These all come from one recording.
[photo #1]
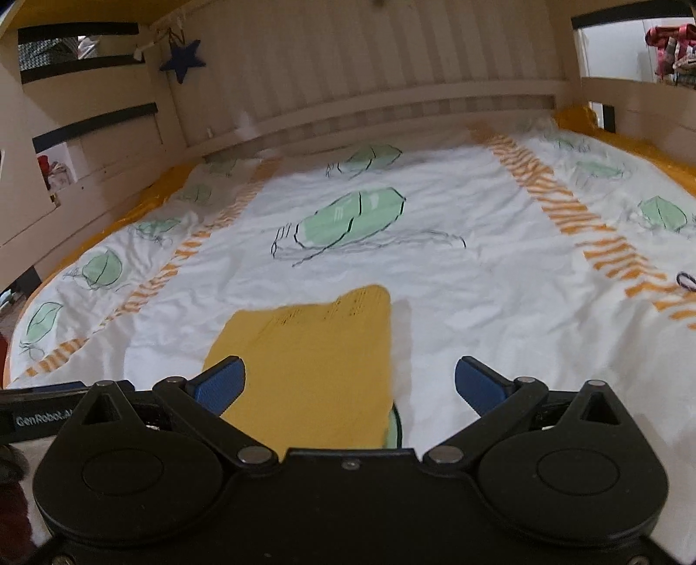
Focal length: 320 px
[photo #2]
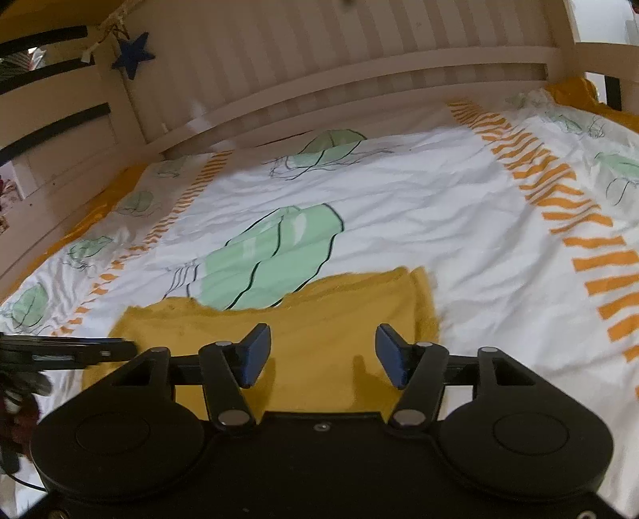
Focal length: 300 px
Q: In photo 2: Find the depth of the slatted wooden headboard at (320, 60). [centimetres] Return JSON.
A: {"estimate_cm": 91.4}
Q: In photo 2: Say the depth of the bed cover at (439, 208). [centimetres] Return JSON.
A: {"estimate_cm": 36.3}
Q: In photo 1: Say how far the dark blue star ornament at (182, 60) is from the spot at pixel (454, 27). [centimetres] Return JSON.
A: {"estimate_cm": 126.4}
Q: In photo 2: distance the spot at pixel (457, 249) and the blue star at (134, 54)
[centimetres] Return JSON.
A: {"estimate_cm": 151.3}
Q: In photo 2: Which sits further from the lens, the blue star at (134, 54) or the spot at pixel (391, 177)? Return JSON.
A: {"estimate": "blue star at (134, 54)"}
